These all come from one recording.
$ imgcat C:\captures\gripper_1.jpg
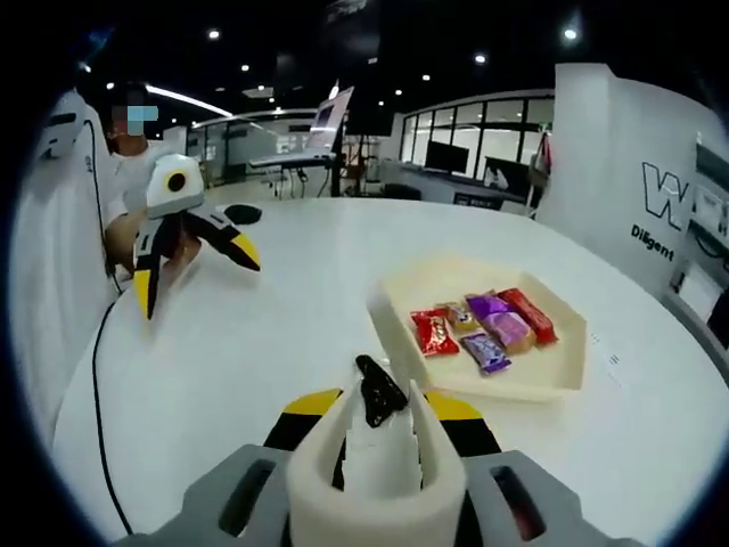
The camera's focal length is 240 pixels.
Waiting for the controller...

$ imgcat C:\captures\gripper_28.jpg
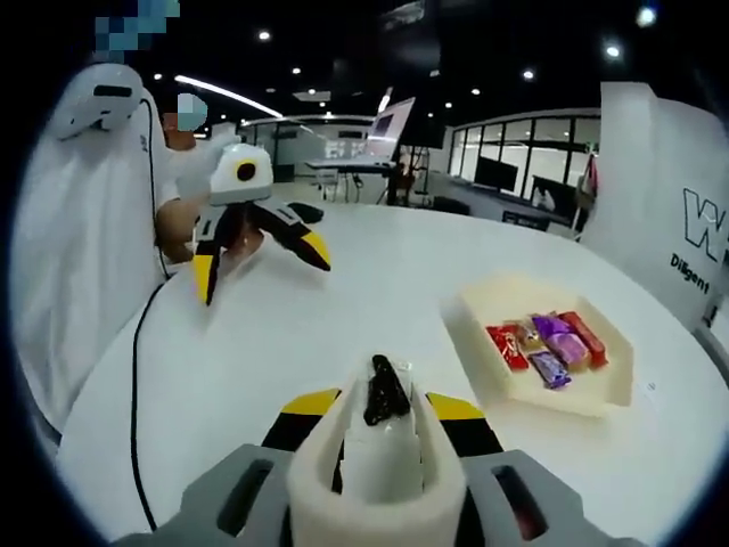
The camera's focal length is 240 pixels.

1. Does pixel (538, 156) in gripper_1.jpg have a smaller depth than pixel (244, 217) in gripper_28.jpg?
No.
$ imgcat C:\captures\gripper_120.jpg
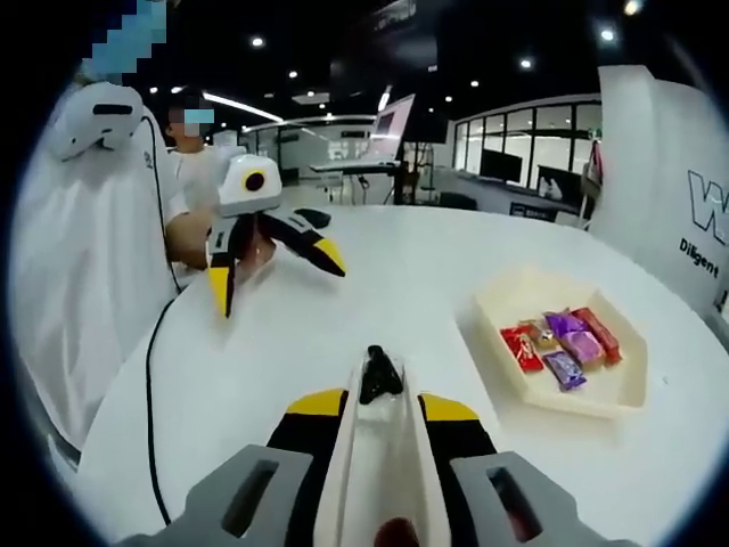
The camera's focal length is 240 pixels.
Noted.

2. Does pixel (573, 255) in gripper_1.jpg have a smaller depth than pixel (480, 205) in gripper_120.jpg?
Yes.
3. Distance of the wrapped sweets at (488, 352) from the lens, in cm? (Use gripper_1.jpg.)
16.7 cm.
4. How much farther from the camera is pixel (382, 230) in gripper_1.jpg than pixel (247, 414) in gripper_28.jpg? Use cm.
33.2 cm.
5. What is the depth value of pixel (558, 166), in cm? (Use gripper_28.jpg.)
272.8 cm.
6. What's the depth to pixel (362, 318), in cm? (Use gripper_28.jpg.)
21.8 cm.
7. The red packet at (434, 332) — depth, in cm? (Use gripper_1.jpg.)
18.3 cm.
